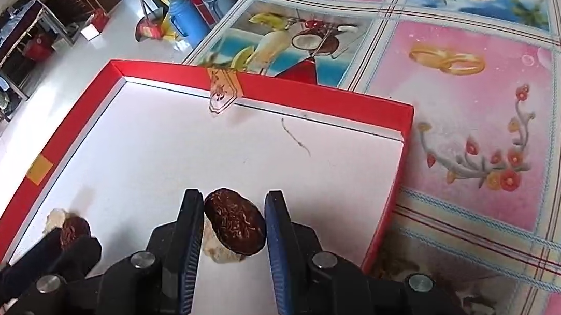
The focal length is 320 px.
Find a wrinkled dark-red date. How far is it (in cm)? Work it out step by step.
Position in the image: (238, 225)
Opposite edges: (214, 233), (257, 209)
Span in the image = sqrt((257 - 214)^2 + (233 - 209)^2) = 49 px
Actual span: about 1.8 cm
Depth = focal length * actual span / span in the image = 320 * 1.8 / 49 = 11.8 cm
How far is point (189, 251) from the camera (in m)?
0.08
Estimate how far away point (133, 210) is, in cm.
20.0
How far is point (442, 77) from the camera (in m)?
0.17
